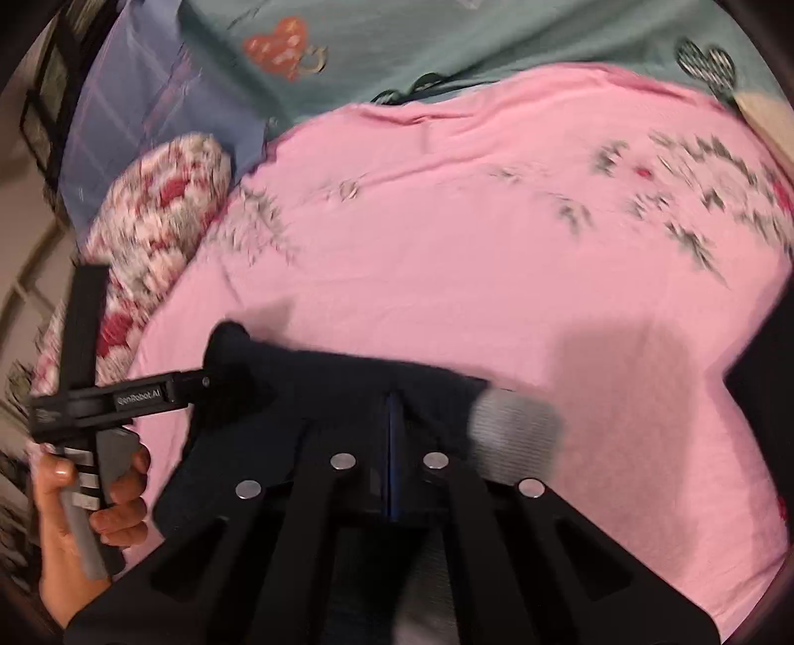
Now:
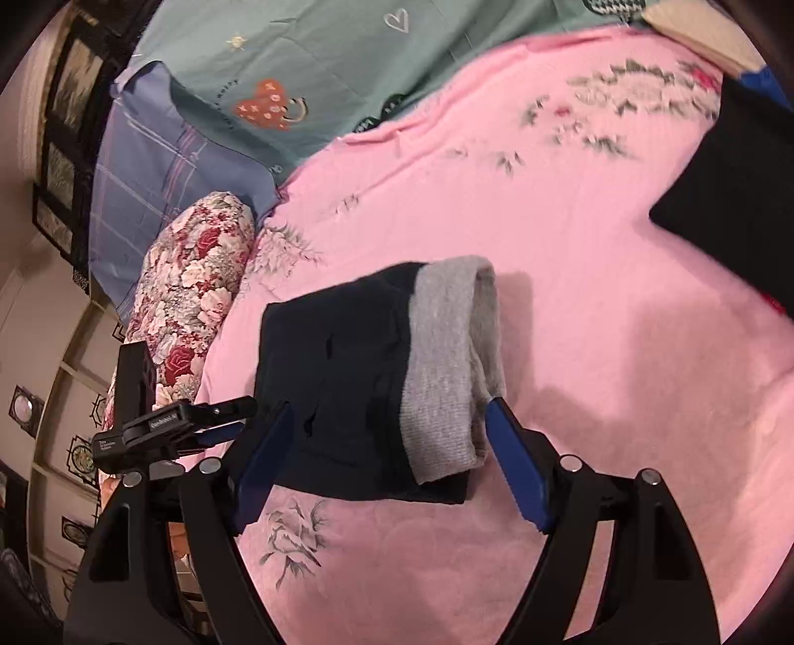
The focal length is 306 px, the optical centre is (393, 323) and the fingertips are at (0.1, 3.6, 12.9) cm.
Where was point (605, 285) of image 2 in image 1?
[663, 453]
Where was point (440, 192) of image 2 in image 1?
[475, 221]
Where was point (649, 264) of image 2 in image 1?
[708, 440]
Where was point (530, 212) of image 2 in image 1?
[596, 305]
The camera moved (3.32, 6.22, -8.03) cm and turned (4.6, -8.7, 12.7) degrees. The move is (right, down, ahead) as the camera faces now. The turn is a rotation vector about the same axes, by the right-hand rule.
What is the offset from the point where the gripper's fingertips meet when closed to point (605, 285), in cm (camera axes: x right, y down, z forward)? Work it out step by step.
Same point in image 1: (663, 453)
Lens distortion: too large to triangulate
Depth by eye ≈ 15.1 cm
Right of the camera ≈ 12.8 cm
Down from the camera ≈ -2.3 cm
Offset = (right, down, depth) - fingertips = (12.8, -2.3, 15.1) - (0.1, 3.6, 12.9) = (12.7, -5.9, 2.2) cm
Between the fingers? no
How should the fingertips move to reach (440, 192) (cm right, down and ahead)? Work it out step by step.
Same point in image 1: (475, 221)
Lens distortion: small
Corrected for the turn = (475, 221) rotated by (-4.6, 8.7, -12.7) degrees = (501, 222)
Shift in x = 501 - 440 = 61 px
Pixels from centre = 501 - 393 = 108 px
Depth = (focal length · move right - pixels from centre · move ahead) / shift = (306 · 3.32 - 108 · (-8.03)) / 61 = (1015.92 - (-867.24)) / 61 = 1883.16 / 61 = 30.9 cm
Right of the camera ≈ 5.1 cm
Down from the camera ≈ -14.2 cm
Offset = (right, down, depth) - fingertips = (5.1, -14.2, 30.9) - (0.1, 3.6, 12.9) = (5.0, -17.8, 18.0) cm
Between the fingers? no
